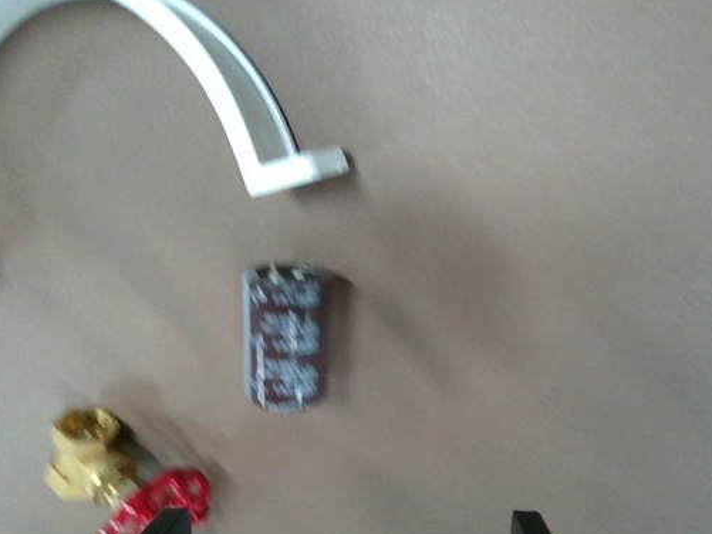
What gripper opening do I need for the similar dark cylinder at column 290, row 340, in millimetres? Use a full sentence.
The physical width of the similar dark cylinder at column 290, row 340 comes out to 28mm.
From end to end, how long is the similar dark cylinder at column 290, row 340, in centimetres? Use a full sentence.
Measured end to end, the similar dark cylinder at column 290, row 340 is approximately 5.1cm.
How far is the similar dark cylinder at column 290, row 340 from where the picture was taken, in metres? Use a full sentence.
The distance from the camera to the similar dark cylinder at column 290, row 340 is 0.182m.
